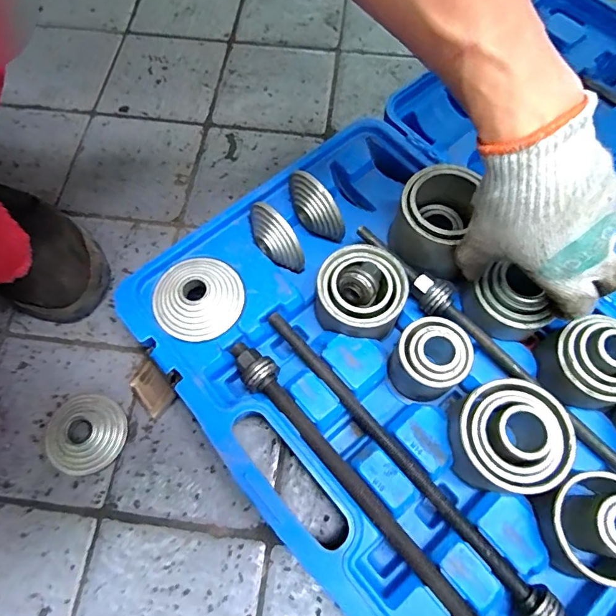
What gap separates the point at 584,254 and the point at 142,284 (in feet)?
1.22

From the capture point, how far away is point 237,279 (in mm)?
438

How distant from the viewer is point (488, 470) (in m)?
0.34

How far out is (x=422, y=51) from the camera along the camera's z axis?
0.29 metres

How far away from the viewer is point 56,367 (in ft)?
1.46

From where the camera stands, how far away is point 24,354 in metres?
0.45

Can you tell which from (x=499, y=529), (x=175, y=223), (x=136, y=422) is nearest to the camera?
(x=499, y=529)

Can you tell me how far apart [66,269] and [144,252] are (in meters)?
0.09

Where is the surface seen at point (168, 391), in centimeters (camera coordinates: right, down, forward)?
(-13.9, 8.3, 43.4)

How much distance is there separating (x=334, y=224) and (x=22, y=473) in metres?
0.38

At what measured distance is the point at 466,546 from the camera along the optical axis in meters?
0.35

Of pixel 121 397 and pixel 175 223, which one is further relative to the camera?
pixel 175 223

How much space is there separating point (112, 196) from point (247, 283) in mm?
226

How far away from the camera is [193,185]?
53.7 centimetres

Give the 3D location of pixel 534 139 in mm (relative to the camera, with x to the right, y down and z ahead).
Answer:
(137, -102, 272)

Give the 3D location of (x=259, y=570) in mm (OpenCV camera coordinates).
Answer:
(-42, 227, 377)

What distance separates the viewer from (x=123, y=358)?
45.0cm

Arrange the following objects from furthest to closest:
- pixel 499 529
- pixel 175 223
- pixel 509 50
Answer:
pixel 175 223 > pixel 499 529 > pixel 509 50

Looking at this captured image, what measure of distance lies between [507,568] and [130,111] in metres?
0.65

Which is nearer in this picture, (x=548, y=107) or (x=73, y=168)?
(x=548, y=107)

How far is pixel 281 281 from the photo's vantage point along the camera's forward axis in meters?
0.44

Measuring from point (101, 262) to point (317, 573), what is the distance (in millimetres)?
364

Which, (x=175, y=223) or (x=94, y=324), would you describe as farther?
(x=175, y=223)
